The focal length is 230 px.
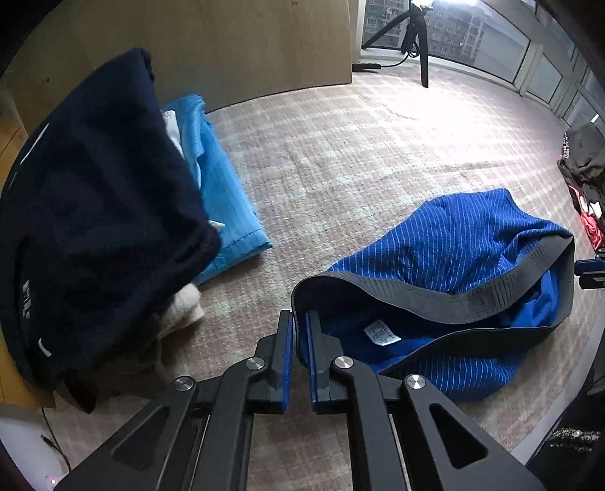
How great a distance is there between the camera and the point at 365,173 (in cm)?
25.4

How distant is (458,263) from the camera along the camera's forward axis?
0.167 m

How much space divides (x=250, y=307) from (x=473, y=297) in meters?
0.197

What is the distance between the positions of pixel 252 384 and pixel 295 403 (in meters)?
0.119

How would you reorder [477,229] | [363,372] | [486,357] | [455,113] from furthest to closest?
[455,113] → [477,229] → [486,357] → [363,372]

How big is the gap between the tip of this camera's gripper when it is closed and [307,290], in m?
0.023

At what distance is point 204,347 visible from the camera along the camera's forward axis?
0.619ft

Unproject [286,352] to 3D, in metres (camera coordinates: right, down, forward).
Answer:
(-0.005, 0.039, 0.088)

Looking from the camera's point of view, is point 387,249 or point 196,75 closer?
point 387,249

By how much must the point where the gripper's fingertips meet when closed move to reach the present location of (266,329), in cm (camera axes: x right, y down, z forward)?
(-2.8, 2.9, 6.2)

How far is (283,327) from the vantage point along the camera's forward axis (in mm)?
107

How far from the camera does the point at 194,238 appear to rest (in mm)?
93

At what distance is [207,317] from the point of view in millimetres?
199

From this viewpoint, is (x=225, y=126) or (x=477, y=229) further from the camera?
(x=225, y=126)

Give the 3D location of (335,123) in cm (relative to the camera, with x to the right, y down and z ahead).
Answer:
(5.2, -19.1, 29.7)

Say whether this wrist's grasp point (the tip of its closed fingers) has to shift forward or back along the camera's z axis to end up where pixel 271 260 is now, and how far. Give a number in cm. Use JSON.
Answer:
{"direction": "forward", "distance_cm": 8.8}

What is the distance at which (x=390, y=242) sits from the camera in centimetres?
17.5

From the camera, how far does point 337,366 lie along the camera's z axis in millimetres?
75

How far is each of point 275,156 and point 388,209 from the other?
0.151 metres

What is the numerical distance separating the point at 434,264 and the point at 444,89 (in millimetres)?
511

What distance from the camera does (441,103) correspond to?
0.341 metres

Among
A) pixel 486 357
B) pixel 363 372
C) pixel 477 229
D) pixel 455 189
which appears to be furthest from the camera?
pixel 455 189

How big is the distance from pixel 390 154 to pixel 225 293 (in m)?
0.257

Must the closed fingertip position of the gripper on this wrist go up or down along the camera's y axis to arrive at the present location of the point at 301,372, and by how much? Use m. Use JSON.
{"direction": "down", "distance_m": 0.059}

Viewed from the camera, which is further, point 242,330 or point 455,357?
point 242,330

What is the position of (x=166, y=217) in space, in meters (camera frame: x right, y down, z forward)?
(-0.058, -0.016, 0.089)

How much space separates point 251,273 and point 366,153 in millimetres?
204
